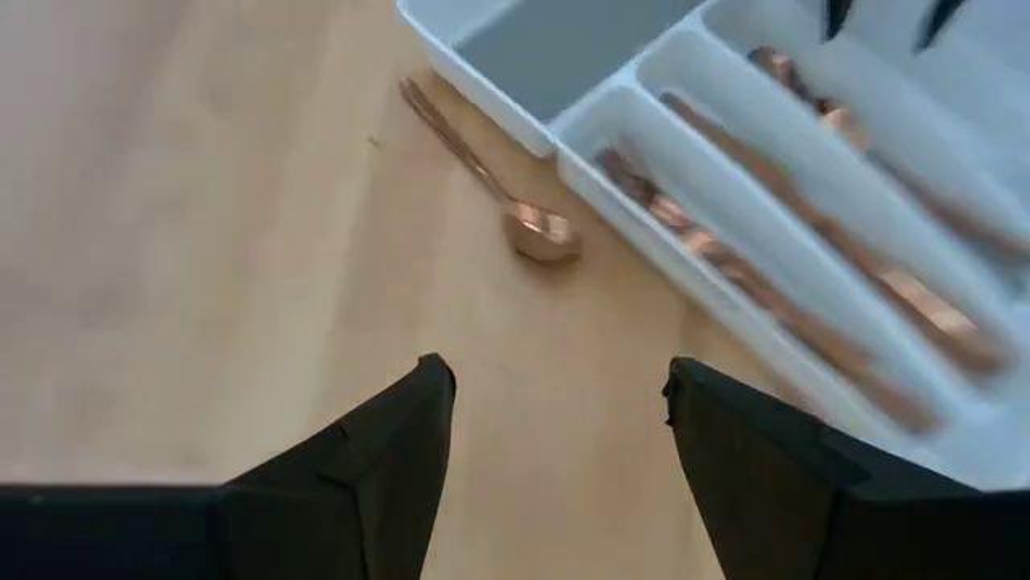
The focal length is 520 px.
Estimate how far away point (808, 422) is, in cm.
7.5
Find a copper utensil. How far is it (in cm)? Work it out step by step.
Pixel: (939, 319)
Endpoints: (662, 99), (998, 368)
Size in pixels = √((998 - 662)² + (368 - 99)²) = 430 px
Actual size ≈ 23.0 cm
Depth = focal length · actual size / size in pixels = 520 · 23.0 / 430 = 27.8 cm
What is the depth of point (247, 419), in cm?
25.5
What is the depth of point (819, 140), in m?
0.282
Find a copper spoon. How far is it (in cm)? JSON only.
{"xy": [544, 239], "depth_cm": 28.7}
